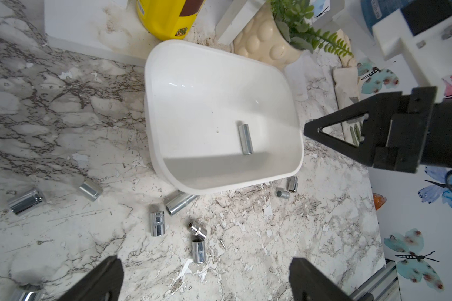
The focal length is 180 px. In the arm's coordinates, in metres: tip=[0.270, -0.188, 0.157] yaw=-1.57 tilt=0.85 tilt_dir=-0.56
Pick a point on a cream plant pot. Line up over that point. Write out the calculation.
Cream plant pot: pixel (266, 42)
Going straight down, the gripper lands at: (141, 231)
Error right in the image ≈ 0.142 m
Error up in the image ≈ 0.249 m
Image right, in the arm's axes = (cos(yaw), sin(yaw)) = (cos(-1.57), sin(-1.57)) = (0.001, -1.000)
Image up, in the arm's axes = (-sin(yaw), cos(yaw)) = (1.000, 0.001)
Move = error right · image right + error up · image up = 0.142 · (0.001, -1.000) + 0.249 · (1.000, 0.001) = (0.249, -0.142) m
Target = tip + move = (0.270, -0.188) + (0.249, -0.142) = (0.519, -0.330) m
Distance to move = √(0.249² + (-0.142)²) = 0.287 m
Lined up before moving (within 0.02 m)? 0.287 ≥ 0.02, so no
